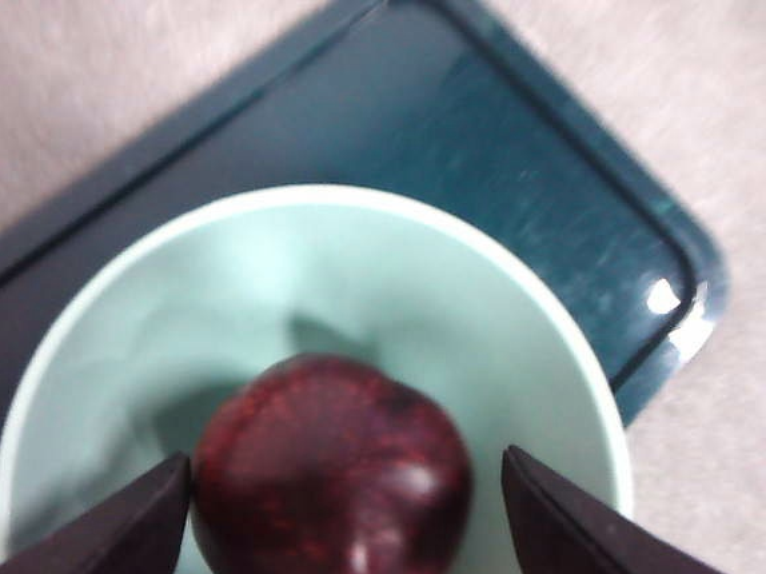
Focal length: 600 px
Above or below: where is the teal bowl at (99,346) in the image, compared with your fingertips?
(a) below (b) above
b
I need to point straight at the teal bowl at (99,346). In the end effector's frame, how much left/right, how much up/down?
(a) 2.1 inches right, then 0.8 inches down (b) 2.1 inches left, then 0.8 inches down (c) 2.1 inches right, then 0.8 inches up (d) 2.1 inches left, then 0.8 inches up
d
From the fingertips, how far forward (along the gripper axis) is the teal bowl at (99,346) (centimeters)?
1.4 centimeters.
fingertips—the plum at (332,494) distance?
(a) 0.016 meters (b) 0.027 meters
b
